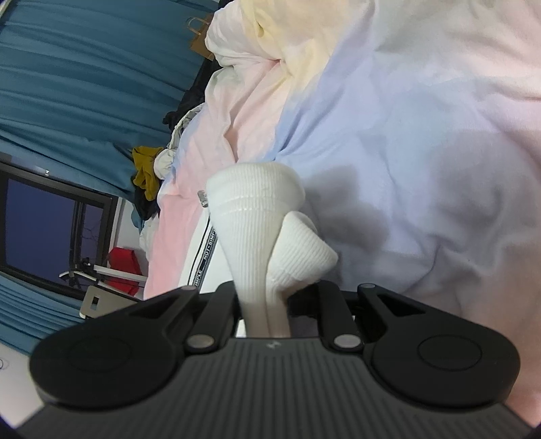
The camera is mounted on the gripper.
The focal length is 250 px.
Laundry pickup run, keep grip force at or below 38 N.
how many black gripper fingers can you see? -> There are two black gripper fingers.
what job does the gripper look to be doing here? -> It looks to be picking up or moving a piece of white fabric over a bed.
How much farther from the camera is point x=112, y=235 than point x=269, y=155 in m? -> 1.226 metres
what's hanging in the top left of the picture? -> a teal curtain
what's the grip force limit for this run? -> The grip force limit is 38 N.
what is distance of the pastel duvet at pixel x=389, y=142 to the camera
[m] -> 0.142 metres
